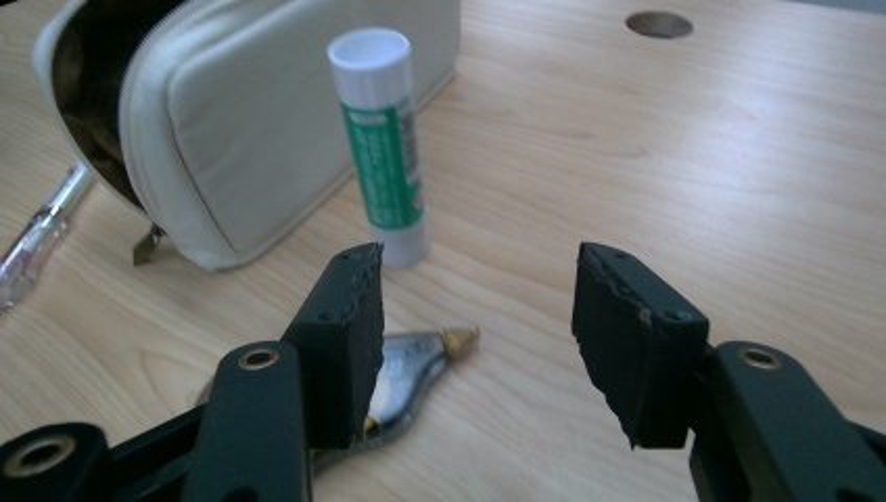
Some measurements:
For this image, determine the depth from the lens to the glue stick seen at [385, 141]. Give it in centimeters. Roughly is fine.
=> about 15cm
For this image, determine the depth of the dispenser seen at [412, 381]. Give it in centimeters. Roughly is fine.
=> about 16cm
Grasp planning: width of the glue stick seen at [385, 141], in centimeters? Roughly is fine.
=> about 2cm
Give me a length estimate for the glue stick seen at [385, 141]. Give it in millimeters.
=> about 97mm
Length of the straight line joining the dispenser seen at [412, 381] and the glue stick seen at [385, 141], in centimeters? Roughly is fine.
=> about 8cm
